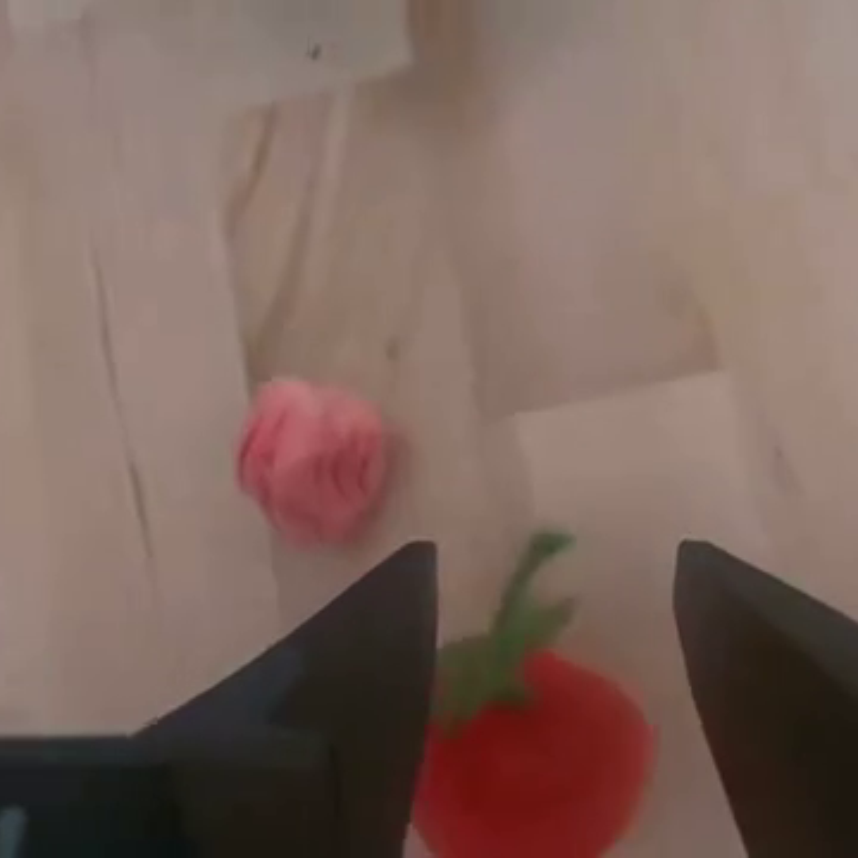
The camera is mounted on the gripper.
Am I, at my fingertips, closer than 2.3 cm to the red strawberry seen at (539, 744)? no
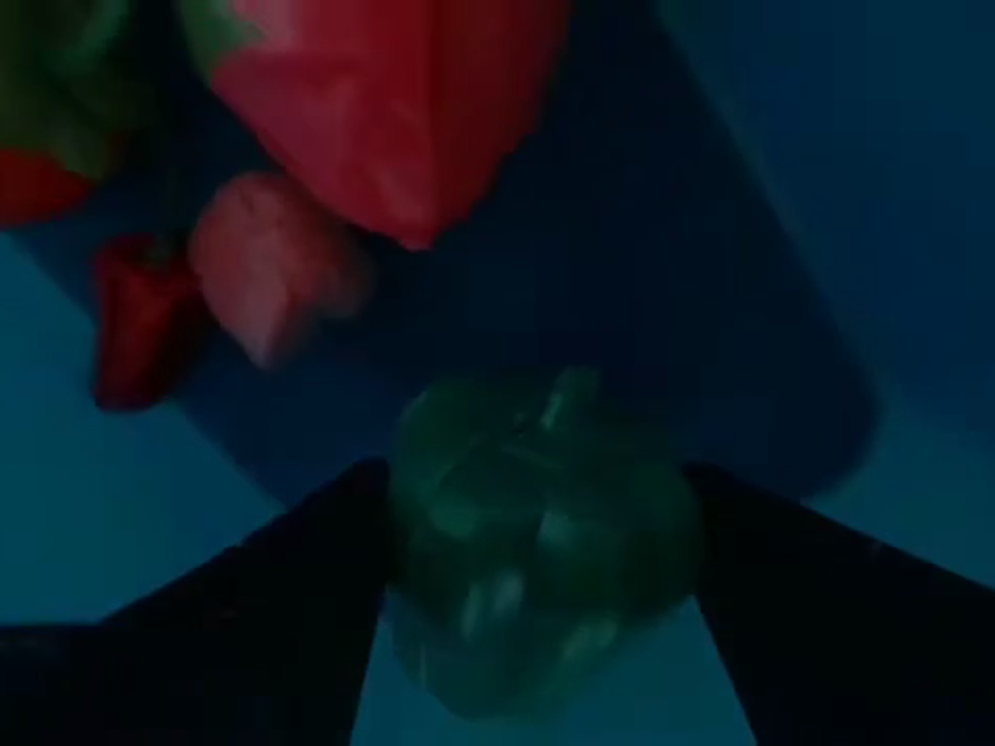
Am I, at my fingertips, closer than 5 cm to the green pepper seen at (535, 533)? yes
